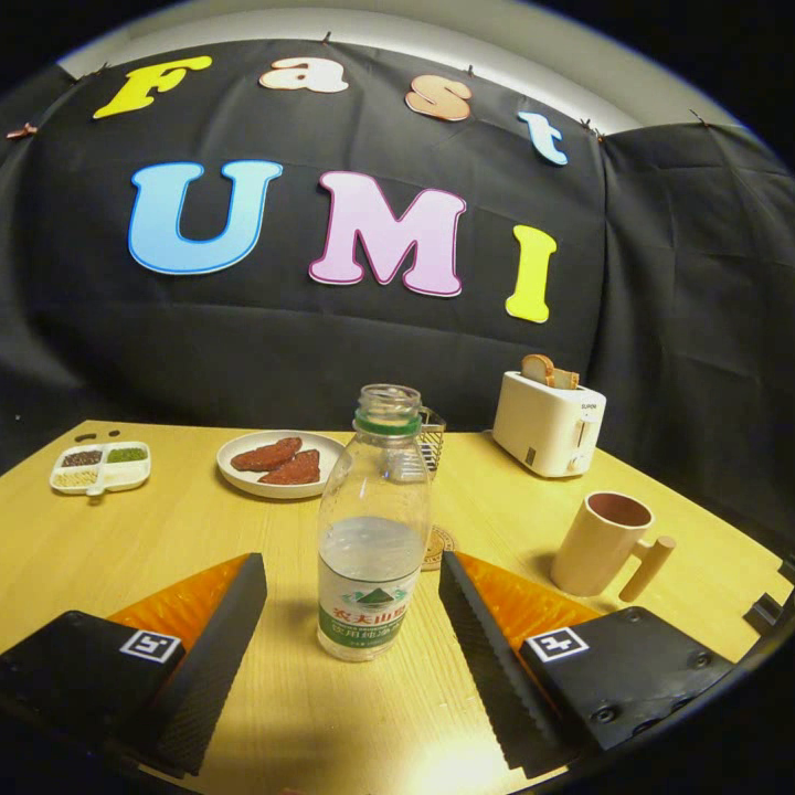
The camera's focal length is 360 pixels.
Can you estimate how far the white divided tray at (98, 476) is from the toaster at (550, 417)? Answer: Around 72.7 centimeters
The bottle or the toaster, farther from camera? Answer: The toaster
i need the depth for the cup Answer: Around 30.7 centimeters
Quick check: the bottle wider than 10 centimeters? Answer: Nope
